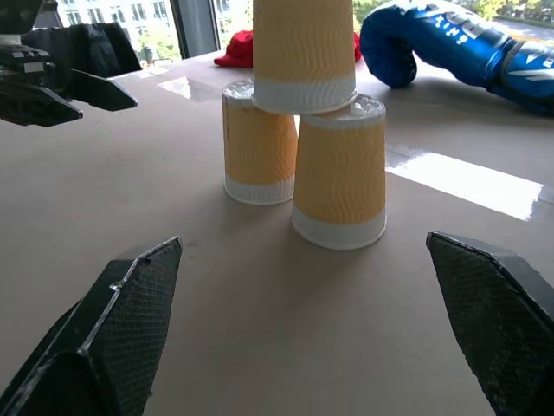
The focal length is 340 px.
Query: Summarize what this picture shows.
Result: A gripper's view of a table where paper cups are stacked upside down, with a blue glove-like object and a red item behind them.
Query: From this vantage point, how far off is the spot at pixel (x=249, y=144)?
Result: 0.259 metres.
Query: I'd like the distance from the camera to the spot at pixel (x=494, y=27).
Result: 0.404 metres.
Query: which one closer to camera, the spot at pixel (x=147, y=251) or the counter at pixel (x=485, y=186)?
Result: The spot at pixel (x=147, y=251).
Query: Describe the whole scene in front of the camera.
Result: Three upside-down paper cups with tan sleeves and white rims are stacked in a small pyramid on a grayish-brown tabletop, with two black gripper fingers in the foreground. Behind the cups are a red item and a blue glove-like object with white markings, and another black gripper is visible at the upper left. Windows in the background show greenery and a building outside.
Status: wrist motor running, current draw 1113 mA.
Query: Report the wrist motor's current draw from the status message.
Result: The wrist motor's current draw is 1113 mA.
